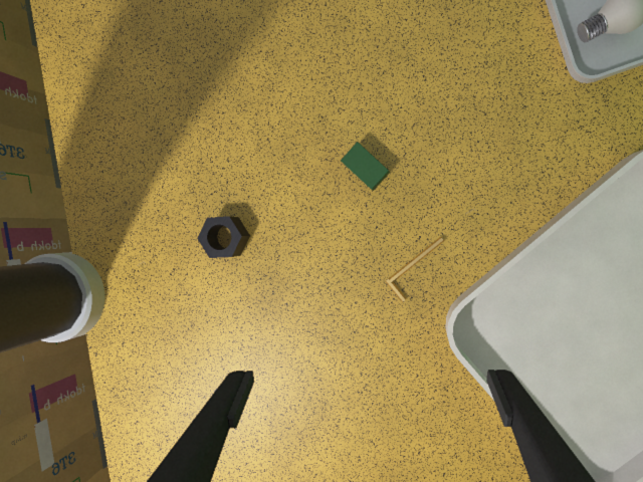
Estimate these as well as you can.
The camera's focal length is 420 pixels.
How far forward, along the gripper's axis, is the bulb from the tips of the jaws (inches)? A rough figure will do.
approx. 11 inches
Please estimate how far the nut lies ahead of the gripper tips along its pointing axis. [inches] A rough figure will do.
approx. 11 inches
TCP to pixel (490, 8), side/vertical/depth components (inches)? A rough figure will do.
right 4 inches, up 5 inches, forward 13 inches
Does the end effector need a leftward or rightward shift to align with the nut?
left
